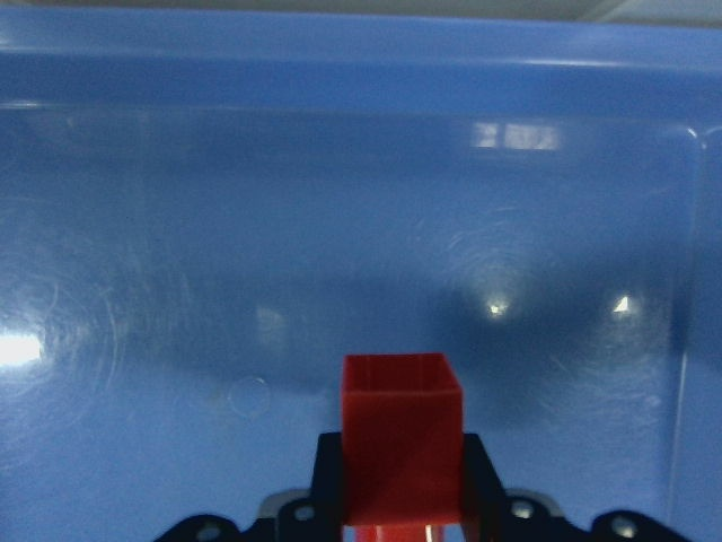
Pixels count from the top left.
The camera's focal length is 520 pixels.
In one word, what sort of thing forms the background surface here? Tray
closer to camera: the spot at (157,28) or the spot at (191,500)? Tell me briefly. That's the spot at (157,28).
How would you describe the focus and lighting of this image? Slightly soft, with bright glare spots
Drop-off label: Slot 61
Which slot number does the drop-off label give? The label gives slot 61.
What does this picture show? A black gripper is at the bottom edge with a red block between its fingers, above a shiny blue tray that looks otherwise empty.
